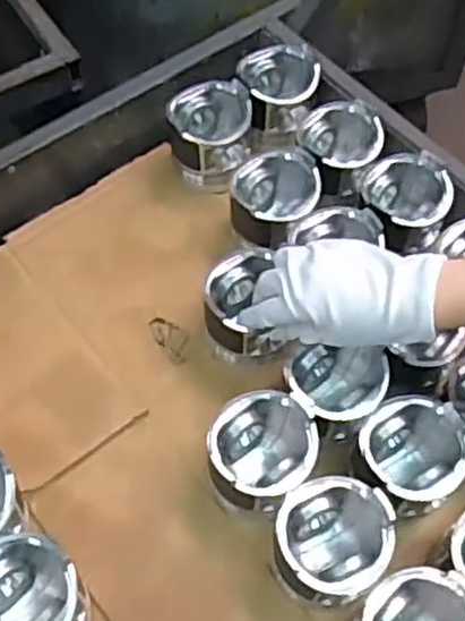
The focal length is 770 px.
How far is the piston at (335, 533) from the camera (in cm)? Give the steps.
Opposite edges: (335, 475), (335, 606)
Real size: about 9.8 cm
Apparent size = 606 - 475 = 131 px
Depth = focal length * real size / apparent size = 770 * 9.8 / 131 = 57.6 cm
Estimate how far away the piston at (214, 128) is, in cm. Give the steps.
Opposite edges: (213, 79), (213, 191)
Real size: about 11.3 cm
Apparent size = 191 - 79 = 112 px
Depth = focal length * real size / apparent size = 770 * 11.3 / 112 = 77.7 cm
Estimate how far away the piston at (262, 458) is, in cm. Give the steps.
Opposite edges: (264, 389), (264, 511)
Real size: about 9.6 cm
Apparent size = 511 - 389 = 122 px
Depth = focal length * real size / apparent size = 770 * 9.6 / 122 = 60.6 cm
